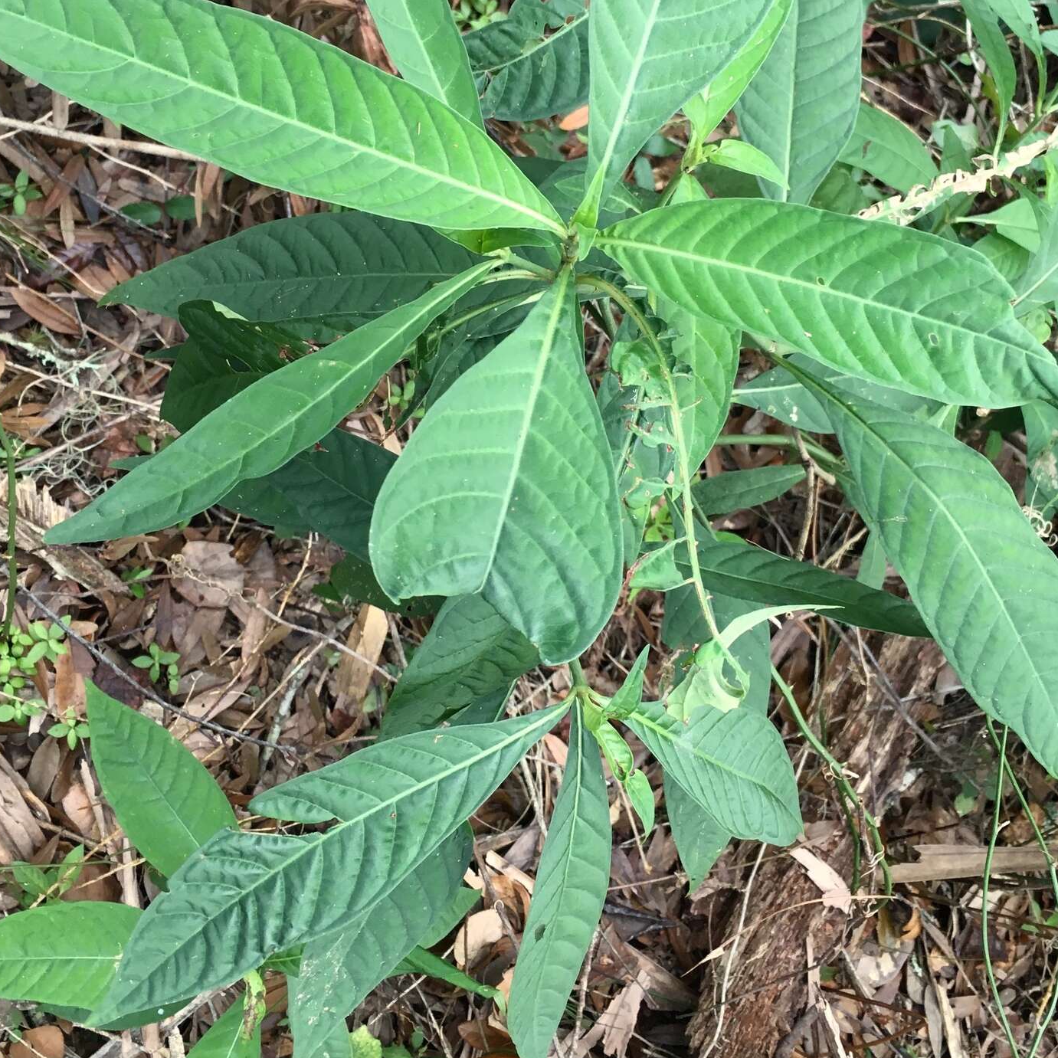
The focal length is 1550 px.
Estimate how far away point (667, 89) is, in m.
0.40
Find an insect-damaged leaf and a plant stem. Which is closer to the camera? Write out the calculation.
Insect-damaged leaf: at (230, 92), depth: about 35.8 cm
Plant stem: at (679, 438), depth: about 41.5 cm
Compare the depths: 35.8 < 41.5
Closer: insect-damaged leaf
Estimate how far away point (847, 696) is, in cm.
74.9
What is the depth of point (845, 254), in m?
0.37
